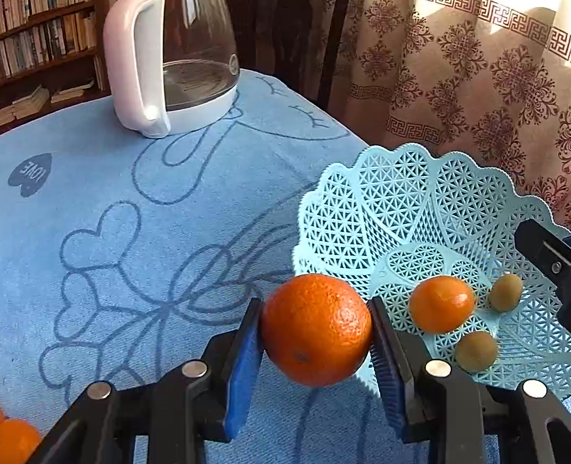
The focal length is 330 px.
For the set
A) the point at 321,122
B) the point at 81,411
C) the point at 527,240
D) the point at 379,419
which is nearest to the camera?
the point at 81,411

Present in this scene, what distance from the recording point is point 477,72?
54.7 cm

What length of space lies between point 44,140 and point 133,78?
0.648ft

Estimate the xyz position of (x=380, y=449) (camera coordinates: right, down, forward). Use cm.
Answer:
(4.8, 11.8, 14.4)

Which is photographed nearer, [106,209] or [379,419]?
[379,419]

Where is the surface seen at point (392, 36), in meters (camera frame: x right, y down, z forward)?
(0.324, -0.616, 0.863)

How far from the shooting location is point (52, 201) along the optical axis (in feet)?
0.84

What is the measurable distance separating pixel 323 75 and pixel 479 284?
101.9 cm

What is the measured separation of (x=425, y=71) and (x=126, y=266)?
815 millimetres

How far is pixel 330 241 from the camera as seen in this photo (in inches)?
8.30

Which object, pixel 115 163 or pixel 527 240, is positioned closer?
pixel 527 240

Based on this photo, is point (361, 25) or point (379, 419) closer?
point (379, 419)

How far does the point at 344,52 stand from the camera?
1.02m

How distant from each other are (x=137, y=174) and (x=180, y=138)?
0.07 metres

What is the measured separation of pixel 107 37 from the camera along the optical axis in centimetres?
20.2

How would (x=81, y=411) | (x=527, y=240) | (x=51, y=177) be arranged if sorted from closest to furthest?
(x=81, y=411)
(x=527, y=240)
(x=51, y=177)

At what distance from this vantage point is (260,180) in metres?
0.28

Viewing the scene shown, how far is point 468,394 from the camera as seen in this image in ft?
0.20

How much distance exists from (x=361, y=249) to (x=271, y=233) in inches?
2.64

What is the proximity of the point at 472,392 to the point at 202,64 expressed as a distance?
0.35 metres

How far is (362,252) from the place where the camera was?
0.23 m

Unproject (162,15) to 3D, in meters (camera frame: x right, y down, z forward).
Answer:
(-0.119, -0.196, 0.240)

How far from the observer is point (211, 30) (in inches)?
11.62
